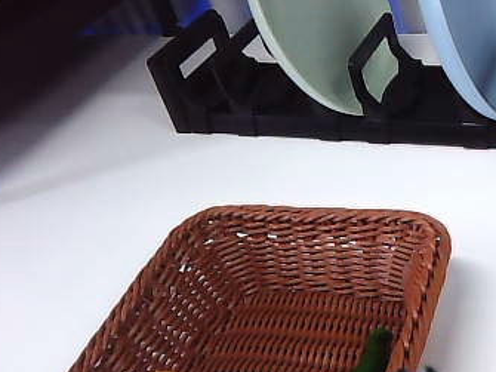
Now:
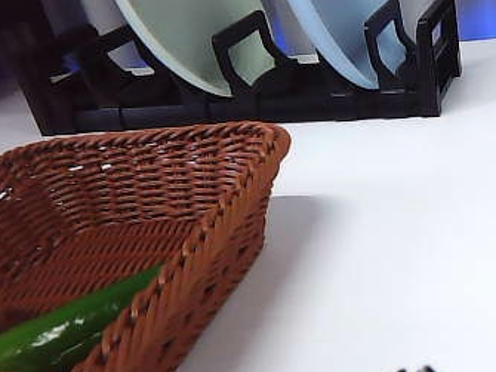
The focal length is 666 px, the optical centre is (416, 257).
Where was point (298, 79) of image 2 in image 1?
[422, 84]
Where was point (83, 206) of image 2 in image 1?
[251, 268]
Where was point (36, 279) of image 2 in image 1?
[219, 349]
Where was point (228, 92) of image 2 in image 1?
[360, 111]
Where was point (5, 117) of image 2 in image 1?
[131, 98]
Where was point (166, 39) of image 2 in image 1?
[303, 61]
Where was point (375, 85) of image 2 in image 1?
out of view
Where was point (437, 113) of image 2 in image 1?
out of view
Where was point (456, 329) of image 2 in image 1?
out of view
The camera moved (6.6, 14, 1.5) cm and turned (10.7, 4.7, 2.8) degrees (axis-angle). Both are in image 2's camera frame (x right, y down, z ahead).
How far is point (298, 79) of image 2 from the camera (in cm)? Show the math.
Match in image 1: (422, 84)
Lens distortion: small
Without the rotation = (422, 84) rotated by (-10.7, -4.7, -2.8) degrees = (363, 213)
Disparity in y = 213 - 79 = 134 px
Pixels from centre = 213 - 257 = -44 px
Depth = (focal length * move down - pixels from centre * move ahead) / disparity = (666 * 14 - (-44) * 1.5) / 134 = (9324 - (-66)) / 134 = 9390 / 134 = 70.1 cm
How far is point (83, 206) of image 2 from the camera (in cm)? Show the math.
Match in image 1: (251, 268)
Lens distortion: small
Without the rotation = (251, 268) rotated by (-10.7, -4.7, -2.8) degrees = (191, 406)
Disparity in y = 406 - 206 = 200 px
Pixels from centre = 406 - 257 = 149 px
Depth = (focal length * move down - pixels from centre * move ahead) / disparity = (666 * 14 - 149 * 1.5) / 200 = (9324 - 223.5) / 200 = 9100.5 / 200 = 45.5 cm
